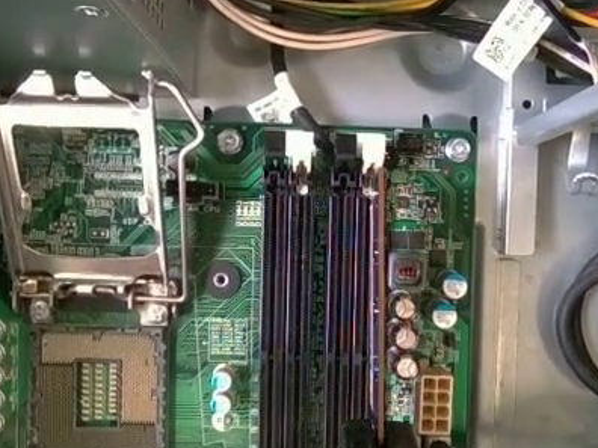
**Measured from the camera, is the spot at pixel [144, 0] farther than the spot at pixel [95, 305]?**
no

**How far off is the spot at pixel [95, 305] from the spot at pixel [38, 337]? (in cm) Leave out the unit.**
2.1

**distance the spot at pixel [509, 398] and the spot at pixel [41, 409]
(in cm) Leave out the unit.**
15.4

**How far is the spot at pixel [326, 65] from me, looking through this camera? (in cm) Leave out the unit.**
20.0

**What distance is there between the spot at pixel [144, 0] and the spot at pixel [316, 426]? (in cm) Leave out the unit.**
12.8

